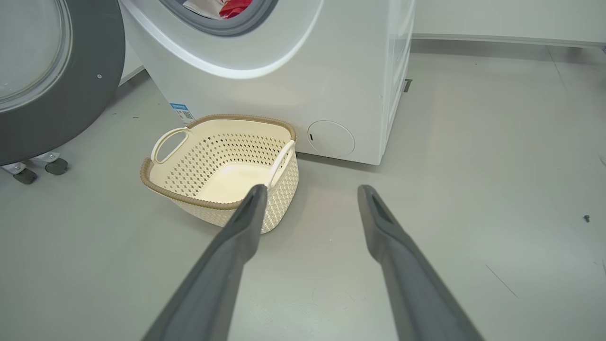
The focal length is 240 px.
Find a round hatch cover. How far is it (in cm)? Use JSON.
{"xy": [330, 138], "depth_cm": 53.3}
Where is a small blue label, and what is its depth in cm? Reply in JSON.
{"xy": [182, 111], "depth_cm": 66.2}
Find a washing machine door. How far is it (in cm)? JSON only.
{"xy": [52, 94], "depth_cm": 38.3}
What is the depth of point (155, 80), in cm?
60.6
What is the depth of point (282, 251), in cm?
48.1
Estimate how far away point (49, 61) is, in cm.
37.0
